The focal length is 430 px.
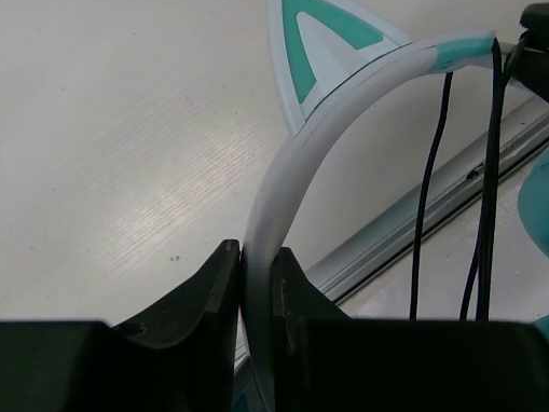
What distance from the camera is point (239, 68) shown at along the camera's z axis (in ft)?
1.198

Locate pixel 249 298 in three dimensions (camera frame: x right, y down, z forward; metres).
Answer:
(-0.008, 0.028, 0.128)

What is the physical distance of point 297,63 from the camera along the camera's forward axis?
13.0 centimetres

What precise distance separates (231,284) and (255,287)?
0.017 metres

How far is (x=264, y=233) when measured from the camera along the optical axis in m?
0.133

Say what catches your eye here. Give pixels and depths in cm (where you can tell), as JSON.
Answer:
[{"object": "teal-and-white cat ear", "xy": [319, 39], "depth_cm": 13.1}, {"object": "thin black cable", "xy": [426, 180]}]

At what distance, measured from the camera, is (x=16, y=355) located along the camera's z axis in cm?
3.3

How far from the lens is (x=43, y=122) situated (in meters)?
0.373

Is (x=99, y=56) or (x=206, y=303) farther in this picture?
(x=99, y=56)

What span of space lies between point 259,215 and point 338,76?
0.164 ft

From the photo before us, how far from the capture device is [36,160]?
37.7cm

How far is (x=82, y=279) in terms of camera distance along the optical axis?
0.388m

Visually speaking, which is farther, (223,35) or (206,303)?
(223,35)

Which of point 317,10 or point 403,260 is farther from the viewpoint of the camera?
point 403,260

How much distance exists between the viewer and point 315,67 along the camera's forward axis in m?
0.131

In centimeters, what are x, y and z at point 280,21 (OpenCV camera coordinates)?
(0.2, -5.7, 13.0)

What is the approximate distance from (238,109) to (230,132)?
21 millimetres

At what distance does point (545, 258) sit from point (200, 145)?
32.2 cm
